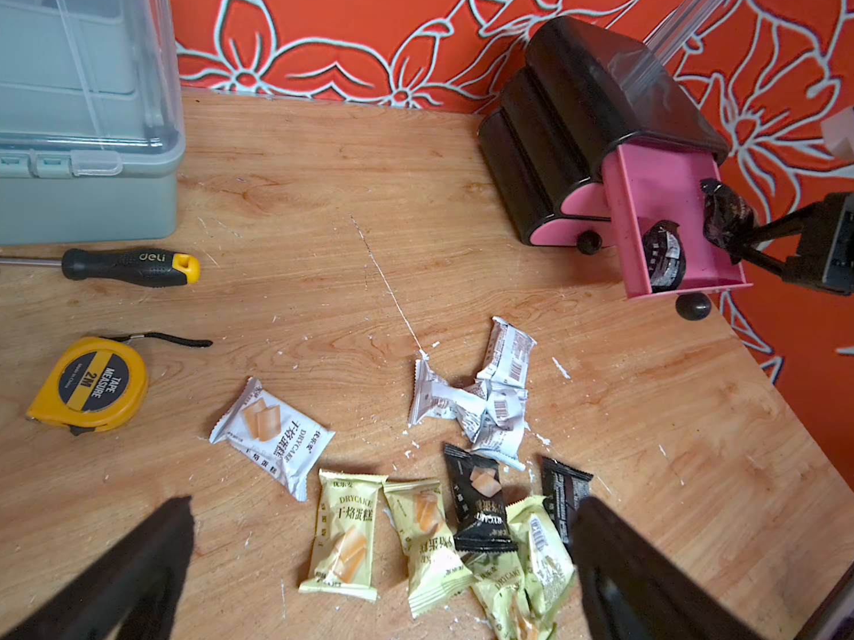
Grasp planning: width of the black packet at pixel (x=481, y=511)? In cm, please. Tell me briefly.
Just about 3.9 cm.

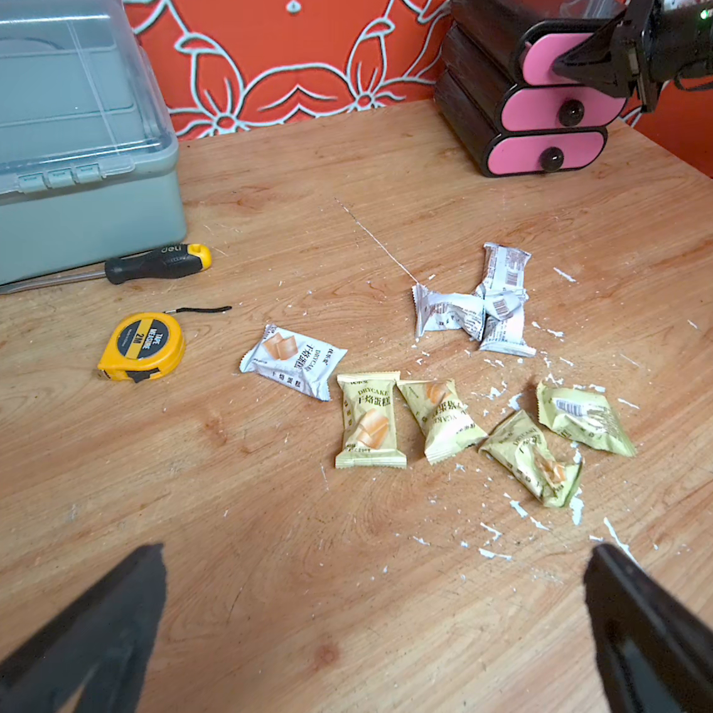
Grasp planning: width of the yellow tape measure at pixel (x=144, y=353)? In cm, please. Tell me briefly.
Just about 6.4 cm.

